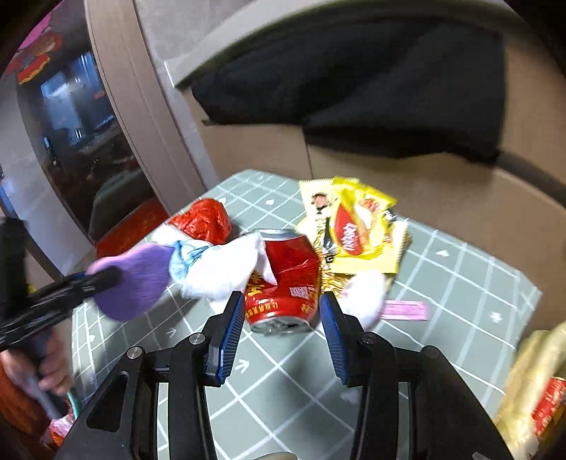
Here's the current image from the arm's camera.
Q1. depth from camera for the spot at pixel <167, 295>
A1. 27.0 cm.

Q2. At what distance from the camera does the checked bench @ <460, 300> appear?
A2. 16.9 cm.

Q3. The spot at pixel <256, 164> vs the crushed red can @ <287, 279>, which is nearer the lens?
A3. The crushed red can @ <287, 279>.

